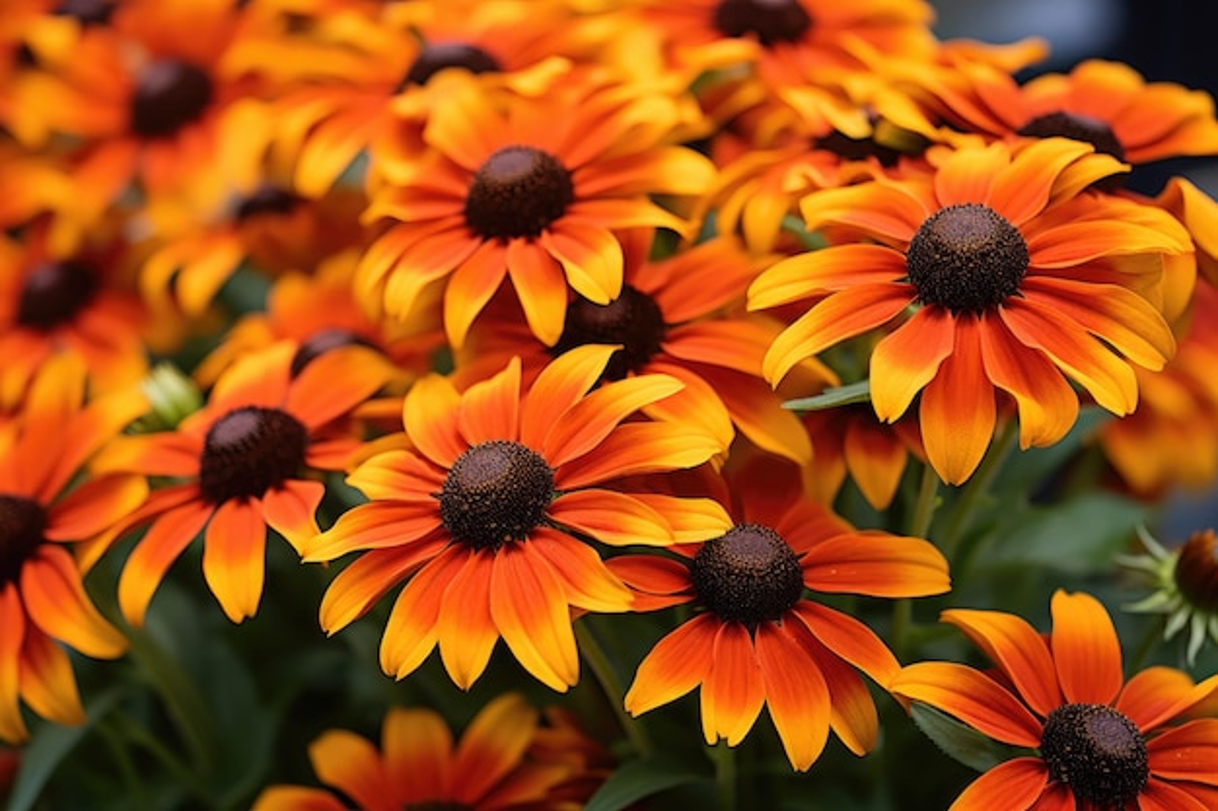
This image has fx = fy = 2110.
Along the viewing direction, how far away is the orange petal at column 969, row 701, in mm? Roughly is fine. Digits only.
383
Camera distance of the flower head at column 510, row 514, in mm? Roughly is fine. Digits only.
391
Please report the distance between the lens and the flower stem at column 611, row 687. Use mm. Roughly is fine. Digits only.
415
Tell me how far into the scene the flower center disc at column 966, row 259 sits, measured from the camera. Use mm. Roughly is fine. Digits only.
391
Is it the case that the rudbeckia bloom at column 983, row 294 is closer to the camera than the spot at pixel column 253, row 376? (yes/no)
Yes
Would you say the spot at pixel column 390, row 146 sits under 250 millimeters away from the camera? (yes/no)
No
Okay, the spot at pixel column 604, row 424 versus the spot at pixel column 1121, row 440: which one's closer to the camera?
spot at pixel column 604, row 424
